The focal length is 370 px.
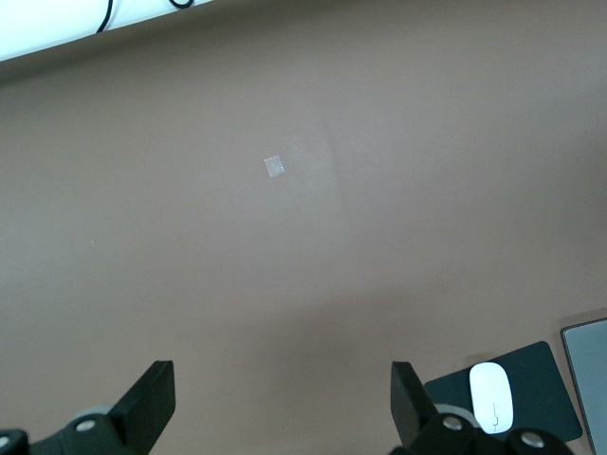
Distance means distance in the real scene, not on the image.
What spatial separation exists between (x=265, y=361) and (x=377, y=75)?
48.8 centimetres

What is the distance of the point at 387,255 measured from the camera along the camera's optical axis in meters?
0.579

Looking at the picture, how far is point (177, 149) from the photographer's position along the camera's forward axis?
0.592 metres

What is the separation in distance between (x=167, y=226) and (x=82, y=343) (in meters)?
0.248

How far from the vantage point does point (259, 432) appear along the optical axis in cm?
59.8

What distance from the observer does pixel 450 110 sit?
56.6cm

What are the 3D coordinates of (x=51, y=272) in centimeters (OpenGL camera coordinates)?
(-42.7, -6.8, -61.1)

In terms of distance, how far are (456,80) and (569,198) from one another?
252mm

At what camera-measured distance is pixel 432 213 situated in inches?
22.55

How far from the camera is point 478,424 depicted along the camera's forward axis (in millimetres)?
563

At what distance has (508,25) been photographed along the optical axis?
1.828 feet

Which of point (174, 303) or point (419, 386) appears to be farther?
point (174, 303)

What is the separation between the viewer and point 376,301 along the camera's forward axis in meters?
0.581

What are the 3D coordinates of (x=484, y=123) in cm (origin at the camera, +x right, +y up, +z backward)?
(27.4, 16.7, -56.4)

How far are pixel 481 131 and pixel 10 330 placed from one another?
837mm

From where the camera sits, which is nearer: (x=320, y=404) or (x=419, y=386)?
(x=419, y=386)

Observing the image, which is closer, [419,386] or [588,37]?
[419,386]

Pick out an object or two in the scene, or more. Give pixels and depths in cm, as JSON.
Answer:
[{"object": "mouse", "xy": [492, 395], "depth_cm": 56.0}]
